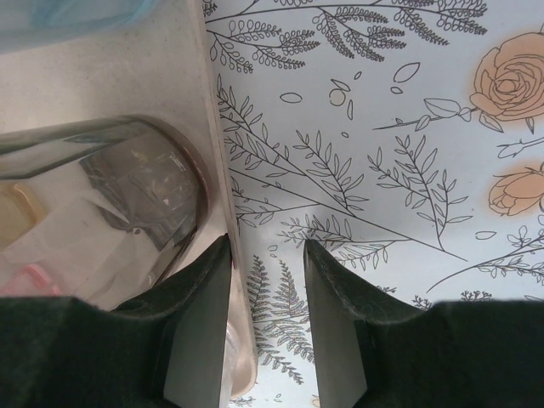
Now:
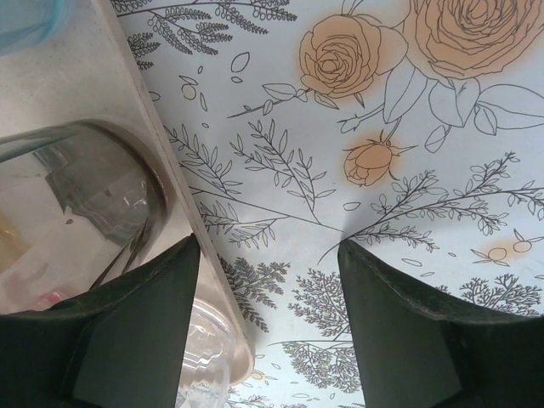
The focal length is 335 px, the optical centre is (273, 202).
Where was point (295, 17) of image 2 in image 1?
[484, 31]
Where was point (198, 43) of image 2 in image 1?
[364, 47]
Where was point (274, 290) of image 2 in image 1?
hidden
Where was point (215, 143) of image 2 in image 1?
[350, 154]
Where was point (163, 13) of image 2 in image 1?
[334, 11]
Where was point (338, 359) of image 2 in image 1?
hidden
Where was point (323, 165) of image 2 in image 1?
[466, 189]
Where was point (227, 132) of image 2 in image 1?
[368, 144]
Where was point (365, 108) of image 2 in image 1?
[533, 134]
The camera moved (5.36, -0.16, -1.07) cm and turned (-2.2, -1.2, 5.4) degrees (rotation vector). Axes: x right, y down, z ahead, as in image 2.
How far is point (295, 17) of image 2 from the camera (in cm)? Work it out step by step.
In image 1: (484, 31)
Lens distortion: small
Corrected for the turn = (484, 31) rotated by (2.2, 1.2, -5.4) degrees = (480, -8)
Shift in x = 480 - 295 = 185 px
Pixels from centre = 480 - 273 = 207 px
Depth = (focal length * move right - pixels from centre * move ahead) / shift = (335 * 5.36 - 207 * (-1.07)) / 185 = (1795.6 - (-221.49)) / 185 = 2017.09 / 185 = 10.9 cm
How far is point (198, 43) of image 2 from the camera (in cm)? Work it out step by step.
In image 1: (364, 47)
Lens distortion: small
Corrected for the turn = (364, 47) rotated by (2.2, 1.2, -5.4) degrees = (357, 22)
Shift in x = 357 - 198 = 159 px
Pixels from centre = 357 - 273 = 84 px
Depth = (focal length * move right - pixels from centre * move ahead) / shift = (335 * 5.36 - 84 * (-1.07)) / 159 = (1795.6 - (-89.88)) / 159 = 1885.48 / 159 = 11.9 cm
